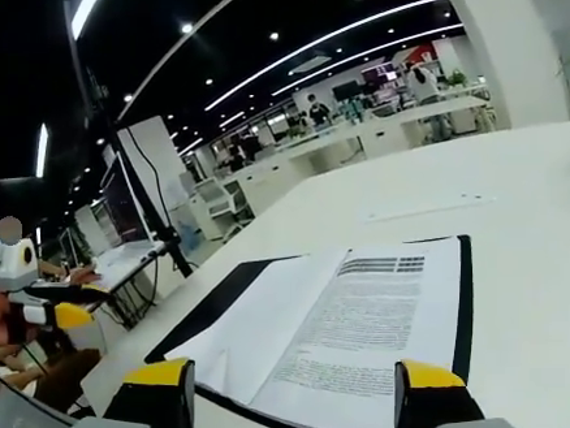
Question: What's the distance to pixel 519,186 from the camera position? No need to be exact.
Answer: 39 centimeters

Question: What's the distance to pixel 401,334 from the camera position? No need to be exact.
Answer: 23 centimeters

Question: What's the distance to pixel 259,96 from the camera position? No need to be exact.
Answer: 582 centimeters

Question: What's the distance to pixel 184,351 from the camera position? No need to be exact.
Answer: 38 centimeters

Question: What's the distance to pixel 190,280 from the camera position? No need to be exact.
Answer: 69 centimeters

Question: What's the distance to pixel 175,250 from the camera position? No need to be exact.
Answer: 77 centimeters

Question: Find the depth of pixel 223,80. No need to be exact.
Answer: 495 centimeters

Question: Calculate the distance from pixel 184,351 to pixel 401,334. No need to be exact.
Answer: 33 centimeters

